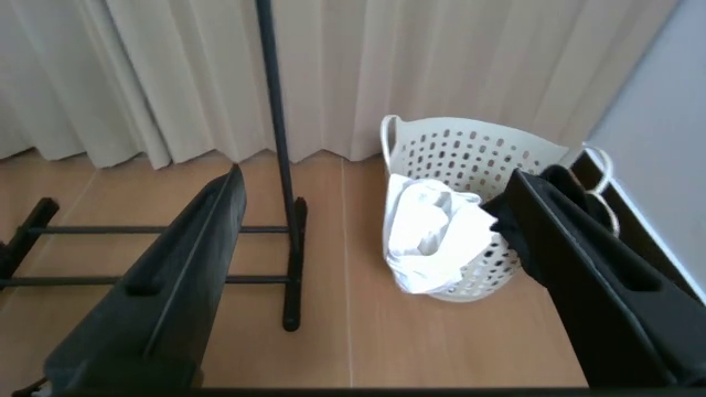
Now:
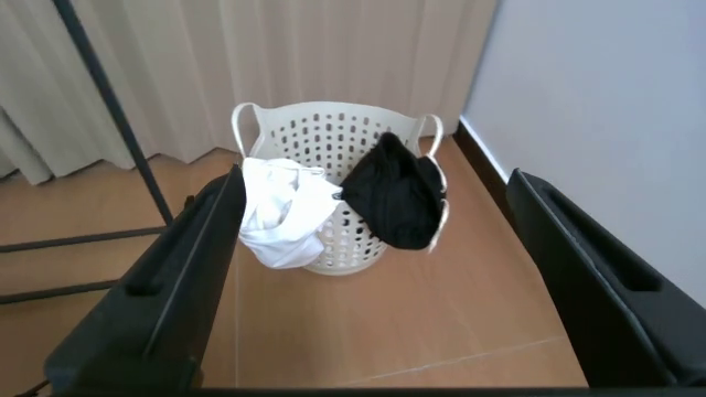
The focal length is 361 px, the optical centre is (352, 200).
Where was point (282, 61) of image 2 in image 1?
[413, 70]
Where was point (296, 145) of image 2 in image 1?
[420, 159]
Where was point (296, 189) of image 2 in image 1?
[448, 214]
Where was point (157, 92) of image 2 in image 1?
[285, 91]
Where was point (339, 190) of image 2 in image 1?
[495, 221]
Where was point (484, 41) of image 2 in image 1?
[632, 66]
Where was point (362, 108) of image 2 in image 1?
[499, 129]
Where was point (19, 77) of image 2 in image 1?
[164, 67]
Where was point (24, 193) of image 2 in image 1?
[145, 176]
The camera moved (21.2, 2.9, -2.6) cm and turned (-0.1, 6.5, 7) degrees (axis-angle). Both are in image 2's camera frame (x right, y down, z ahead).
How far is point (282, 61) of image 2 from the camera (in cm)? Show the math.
Same point in image 1: (413, 70)
Lens distortion: small
Corrected for the turn = (413, 70) rotated by (0.1, -6.5, -7) degrees = (356, 67)
Parallax in x = 356 − 282 = 74 px
Pixels from centre = 356 − 352 = 4 px
Depth = (focal length × move right − pixels from centre × move ahead) / parallax = (361 × 21.2 − 4 × (-2.6)) / 74 = (7653.2 − (-10.4)) / 74 = 7663.6 / 74 = 103.6 cm
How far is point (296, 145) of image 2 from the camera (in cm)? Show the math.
Same point in image 1: (420, 159)
Lens distortion: small
Corrected for the turn = (420, 159) rotated by (0.1, -6.5, -7) degrees = (373, 154)
Parallax in x = 373 − 296 = 77 px
Pixels from centre = 373 − 352 = 21 px
Depth = (focal length × move right − pixels from centre × move ahead) / parallax = (361 × 21.2 − 21 × (-2.6)) / 77 = (7653.2 − (-54.6)) / 77 = 7707.8 / 77 = 100.1 cm
